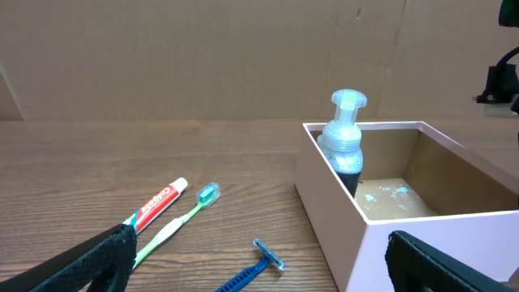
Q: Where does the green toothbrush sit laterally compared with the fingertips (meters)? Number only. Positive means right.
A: -0.070
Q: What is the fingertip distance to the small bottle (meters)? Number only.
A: 0.205
